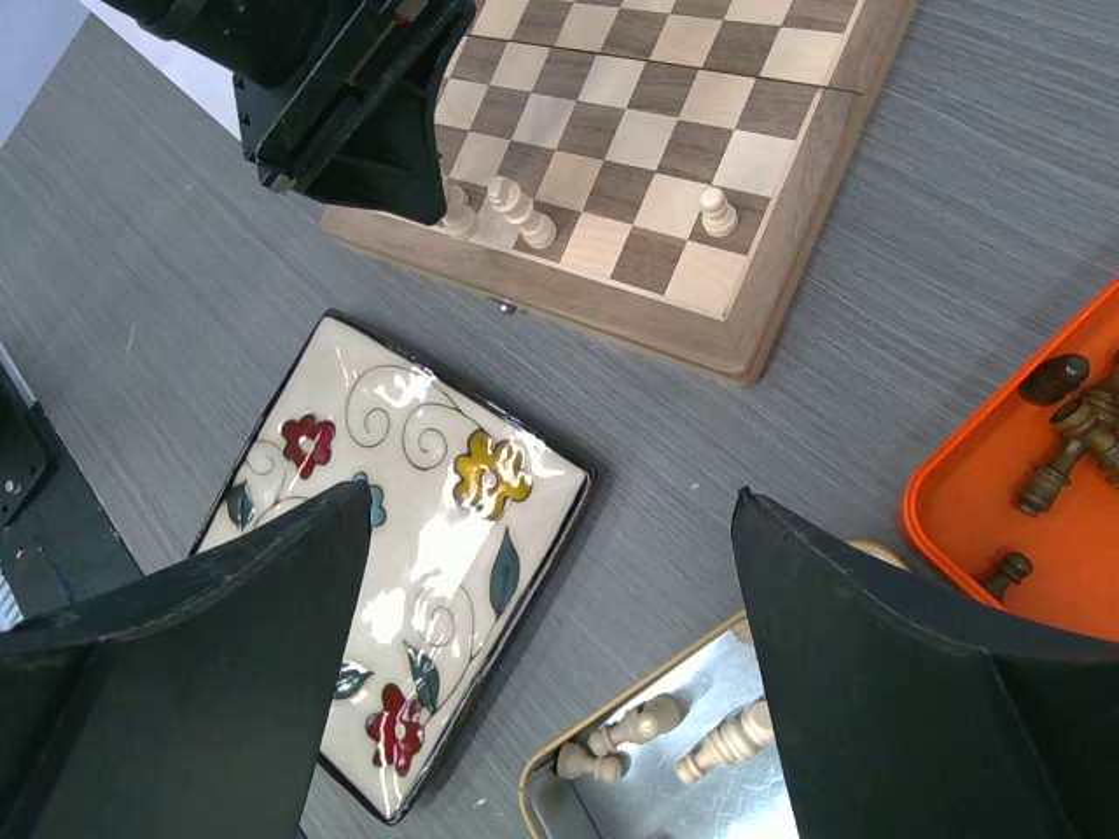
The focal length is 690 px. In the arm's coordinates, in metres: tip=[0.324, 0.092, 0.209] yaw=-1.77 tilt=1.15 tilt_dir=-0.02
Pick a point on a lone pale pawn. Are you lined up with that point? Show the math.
Lone pale pawn: at (717, 210)
Spot straight below the gripper: (707, 548)
Offset right in the image: about 0.020 m
Offset up in the image: about 0.147 m
Image right, in the arm's axes = (cos(yaw), sin(yaw)) = (cos(-1.77), sin(-1.77)) = (-0.198, -0.980)
Image up, in the arm's axes = (-sin(yaw), cos(yaw)) = (0.980, -0.198)
Move = offset right * image right + offset up * image up = 0.020 * (-0.198, -0.980) + 0.147 * (0.980, -0.198) = (0.140, -0.049) m
Target = tip + move = (0.324, 0.092) + (0.140, -0.049) = (0.464, 0.043) m
Length of the move = sqrt(0.140^2 + (-0.049)^2) = 0.148 m
Lined up (within 0.02 m)? 0.148 >= 0.02, so no
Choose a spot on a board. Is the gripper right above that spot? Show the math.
Board: at (665, 105)
Spot straight below the gripper: (707, 548)
Offset right in the image: about -0.005 m
Offset up in the image: about 0.222 m
Image right, in the arm's axes = (cos(yaw), sin(yaw)) = (cos(-1.77), sin(-1.77)) = (-0.198, -0.980)
Image up, in the arm's axes = (-sin(yaw), cos(yaw)) = (0.980, -0.198)
Move = offset right * image right + offset up * image up = -0.005 * (-0.198, -0.980) + 0.222 * (0.980, -0.198) = (0.219, -0.039) m
Target = tip + move = (0.324, 0.092) + (0.219, -0.039) = (0.543, 0.053) m
Length of the move = sqrt(0.219^2 + (-0.039)^2) = 0.222 m
Lined up (within 0.02 m)? 0.222 >= 0.02, so no
